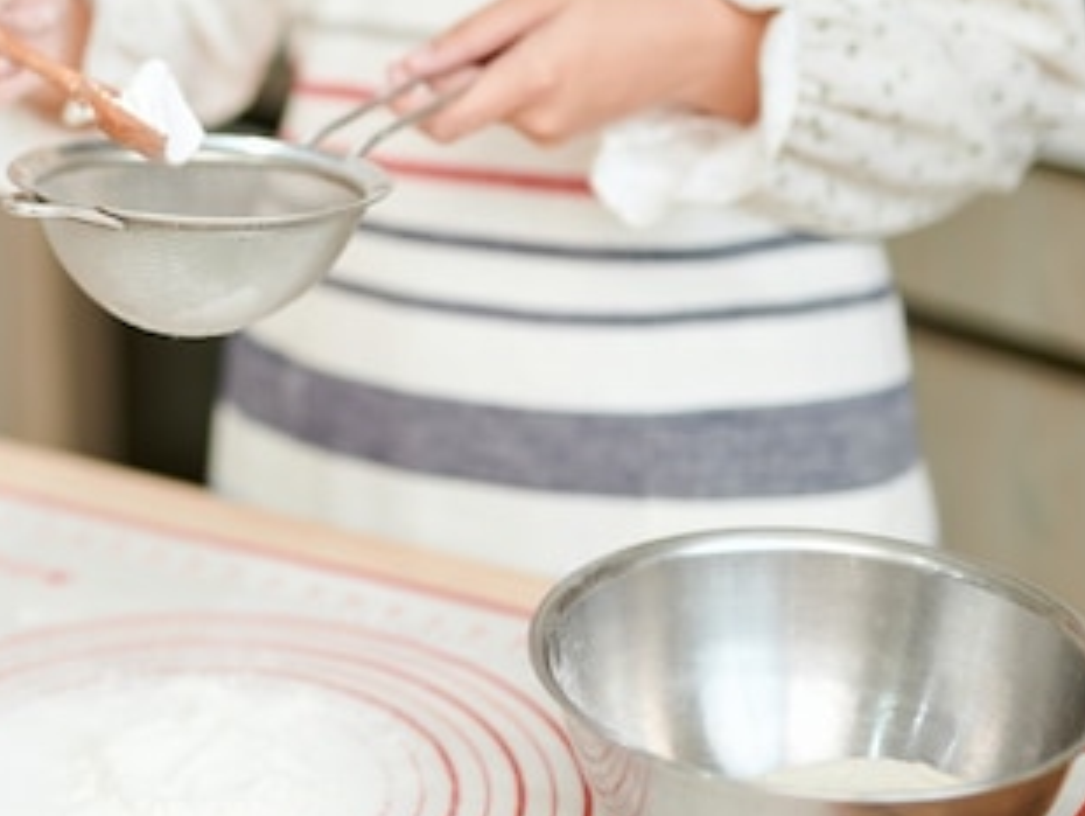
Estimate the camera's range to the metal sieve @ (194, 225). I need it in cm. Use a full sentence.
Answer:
The depth of the metal sieve @ (194, 225) is 181.2 centimetres.
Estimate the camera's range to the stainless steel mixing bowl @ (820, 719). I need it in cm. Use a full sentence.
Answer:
The depth of the stainless steel mixing bowl @ (820, 719) is 180.0 centimetres.
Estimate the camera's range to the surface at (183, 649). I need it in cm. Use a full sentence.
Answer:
The depth of the surface at (183, 649) is 194.5 centimetres.
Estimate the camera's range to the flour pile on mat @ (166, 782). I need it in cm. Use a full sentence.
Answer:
The depth of the flour pile on mat @ (166, 782) is 182.6 centimetres.
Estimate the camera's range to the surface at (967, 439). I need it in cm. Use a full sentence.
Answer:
The depth of the surface at (967, 439) is 272.7 centimetres.
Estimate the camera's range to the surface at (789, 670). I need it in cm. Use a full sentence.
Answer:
The depth of the surface at (789, 670) is 180.7 centimetres.
